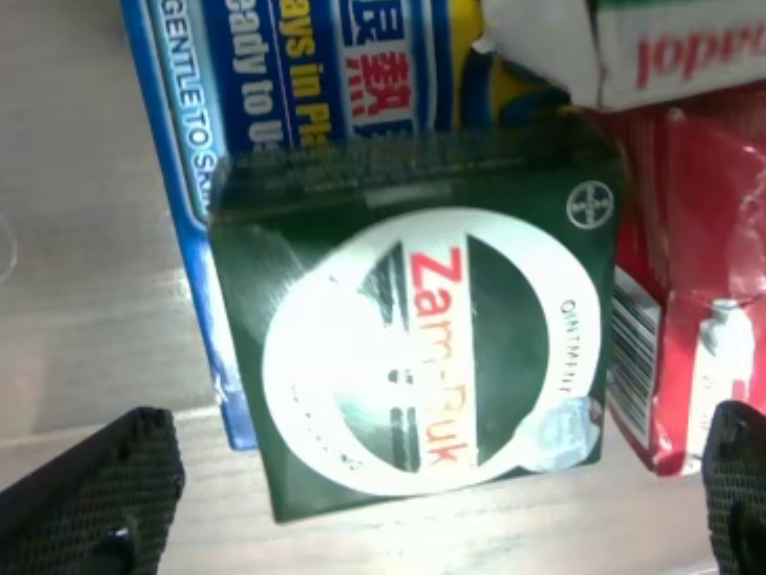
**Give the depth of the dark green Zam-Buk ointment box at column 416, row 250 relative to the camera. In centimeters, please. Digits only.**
10.0

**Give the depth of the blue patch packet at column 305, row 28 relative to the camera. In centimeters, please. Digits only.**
11.2

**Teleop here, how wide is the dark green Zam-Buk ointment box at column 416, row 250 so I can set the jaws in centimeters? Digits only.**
6.0

